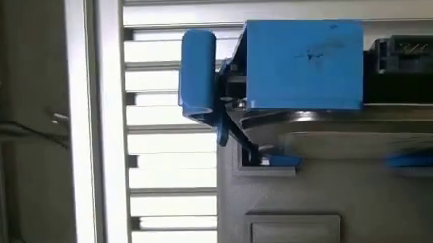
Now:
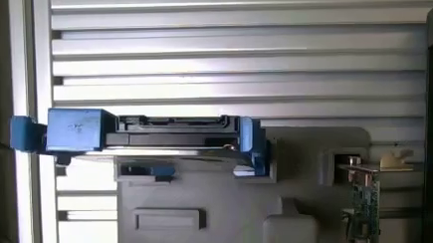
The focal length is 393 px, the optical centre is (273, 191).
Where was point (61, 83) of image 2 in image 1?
[134, 37]
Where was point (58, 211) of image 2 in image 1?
[131, 217]
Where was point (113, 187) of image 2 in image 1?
[211, 184]
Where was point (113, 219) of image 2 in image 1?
[209, 228]
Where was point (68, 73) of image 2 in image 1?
[144, 23]
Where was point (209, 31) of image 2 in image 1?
out of view
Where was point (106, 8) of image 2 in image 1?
out of view
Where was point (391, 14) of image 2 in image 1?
out of view
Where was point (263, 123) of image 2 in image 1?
hidden
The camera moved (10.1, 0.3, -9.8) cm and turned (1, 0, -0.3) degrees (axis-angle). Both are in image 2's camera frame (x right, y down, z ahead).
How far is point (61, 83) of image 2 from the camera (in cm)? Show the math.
Same point in image 1: (134, 37)
Lens distortion: small
Corrected for the turn = (134, 37) rotated by (-1, 0, 0.3) degrees = (136, 44)
Disparity in x = 136 - 61 = 75 px
Pixels from centre = 136 - 273 = -137 px
Depth = (focal length * move right - pixels from centre * move ahead) / disparity = (393 * 10.1 - (-137) * (-9.8)) / 75 = (3969.3 - 1342.6) / 75 = 2626.7 / 75 = 35.0 cm
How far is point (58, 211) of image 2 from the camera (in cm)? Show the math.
Same point in image 1: (131, 217)
Lens distortion: small
Corrected for the turn = (131, 217) rotated by (-1, 0, 0.3) degrees = (131, 223)
Disparity in x = 131 - 58 = 73 px
Pixels from centre = 131 - 273 = -142 px
Depth = (focal length * move right - pixels from centre * move ahead) / disparity = (393 * 10.1 - (-142) * (-9.8)) / 73 = (3969.3 - 1391.6) / 73 = 2577.7 / 73 = 35.3 cm
